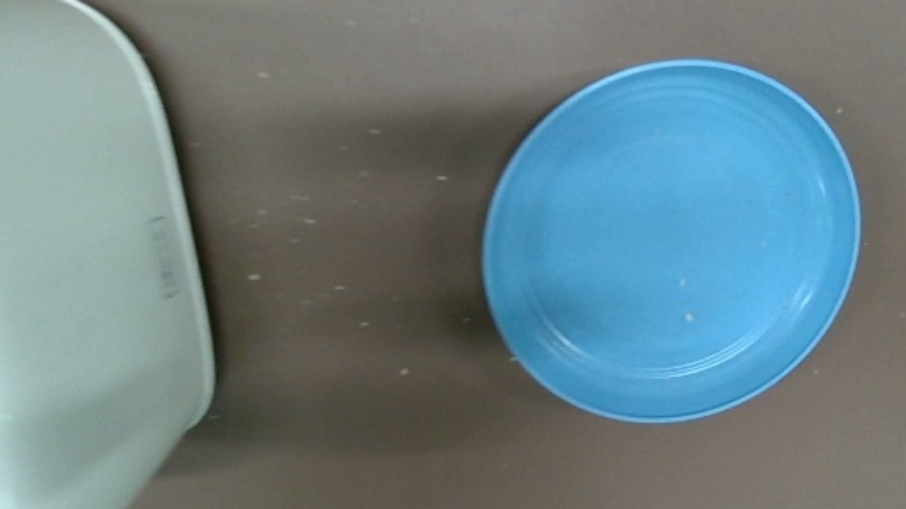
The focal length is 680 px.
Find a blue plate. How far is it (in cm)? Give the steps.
Position in the image: (674, 242)
Edge pixels: (482, 241), (859, 241)
Span in pixels = 859 - 482 = 377 px
True span: about 19.9 cm
Distance from the camera = focal length * true span / span in pixels = 680 * 19.9 / 377 = 35.9 cm
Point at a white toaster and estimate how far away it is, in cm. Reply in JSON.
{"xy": [76, 287], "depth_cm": 24.7}
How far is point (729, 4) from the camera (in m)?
0.34
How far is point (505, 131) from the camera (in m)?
0.35
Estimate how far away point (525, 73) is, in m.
0.34
